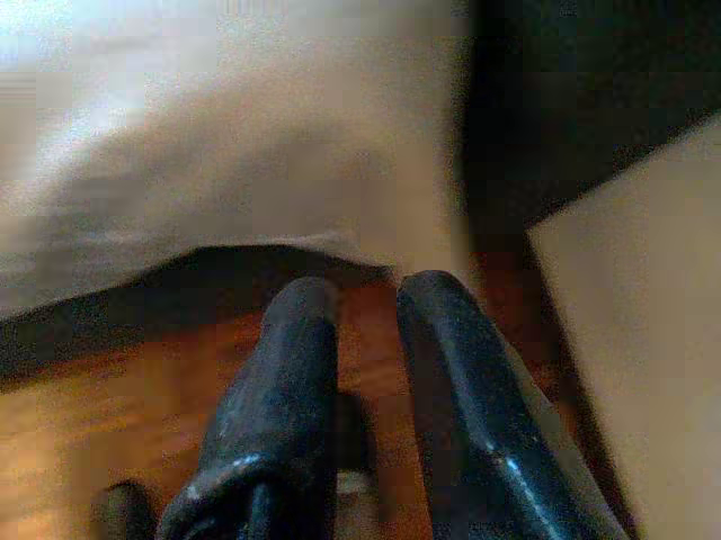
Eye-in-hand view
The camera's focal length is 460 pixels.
How distant is the surface at 97,182 from the surface at 168,69 (centimeters)? A rough figure will do.
=> about 6cm
I'd like to know which is nearer the camera: the surface at 318,169 or the surface at 215,106.
=> the surface at 215,106
The surface at 18,88 is how far from the camera (centimeters)? A rough figure will do.
=> about 17cm
I need the actual distance from the surface at 318,169 to the surface at 81,122, not the on-screen one. Use centimeters. A rough figure will do.
=> about 9cm
Given 40cm, is the surface at 168,69 nearer the camera than that?
=> yep
Checking: how far is the surface at 161,41 from my camera right now (centimeters)? A rough figure will do.
=> about 17cm
